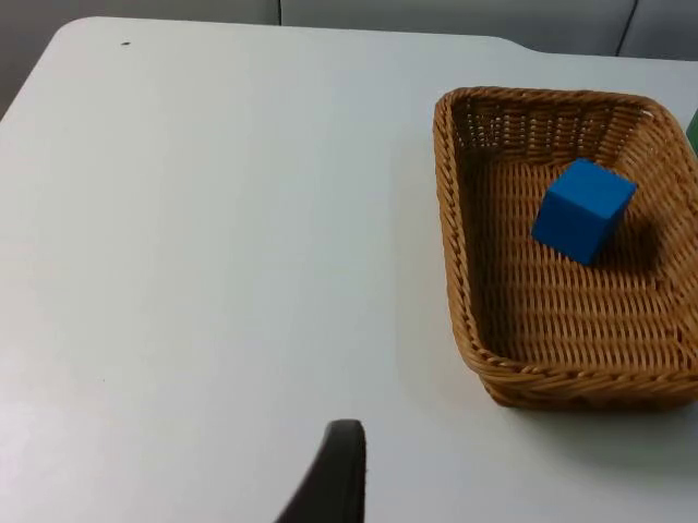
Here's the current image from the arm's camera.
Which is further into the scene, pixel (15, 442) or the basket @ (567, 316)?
As for pixel (15, 442) and the basket @ (567, 316), the farther away is the basket @ (567, 316).
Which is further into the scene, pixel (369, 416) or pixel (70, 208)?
As for pixel (369, 416) and pixel (70, 208), the farther away is pixel (70, 208).
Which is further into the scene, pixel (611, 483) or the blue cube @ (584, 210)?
As for pixel (611, 483) and the blue cube @ (584, 210), the farther away is the blue cube @ (584, 210).
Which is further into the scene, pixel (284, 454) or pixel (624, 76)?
As for pixel (284, 454) and pixel (624, 76), the farther away is pixel (624, 76).
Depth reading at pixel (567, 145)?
The photo places pixel (567, 145) at a depth of 596 mm.
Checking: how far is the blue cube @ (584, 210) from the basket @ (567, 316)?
Measured point to point, the blue cube @ (584, 210) and the basket @ (567, 316) are 78 mm apart.
